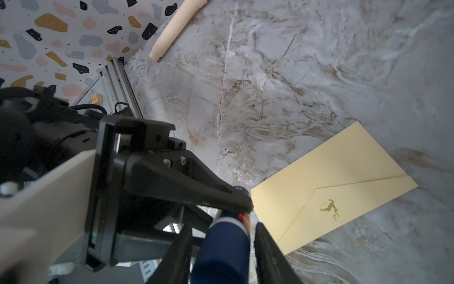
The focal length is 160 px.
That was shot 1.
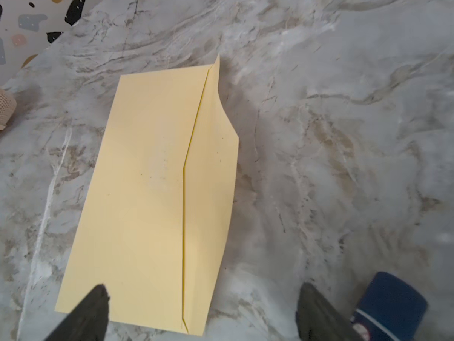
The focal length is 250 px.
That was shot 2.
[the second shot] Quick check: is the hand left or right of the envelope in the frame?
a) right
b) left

a

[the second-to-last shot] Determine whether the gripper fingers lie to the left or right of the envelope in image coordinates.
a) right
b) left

b

